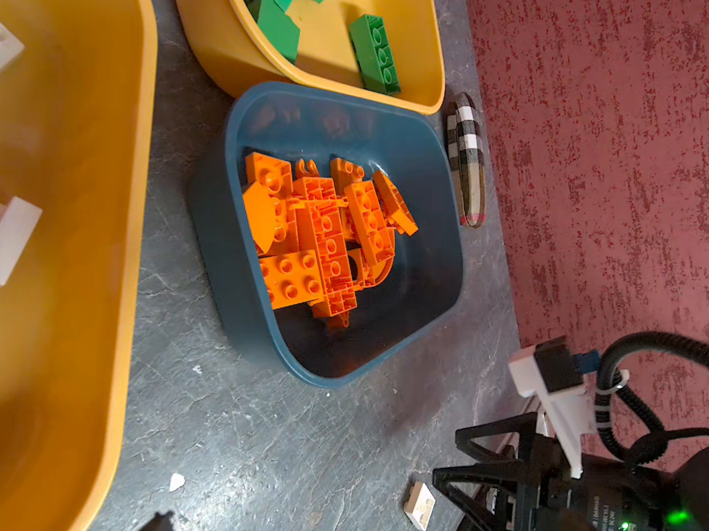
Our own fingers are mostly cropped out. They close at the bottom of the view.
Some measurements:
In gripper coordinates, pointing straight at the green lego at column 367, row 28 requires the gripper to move up.
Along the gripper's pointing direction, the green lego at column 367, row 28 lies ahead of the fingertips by 35.7 cm.
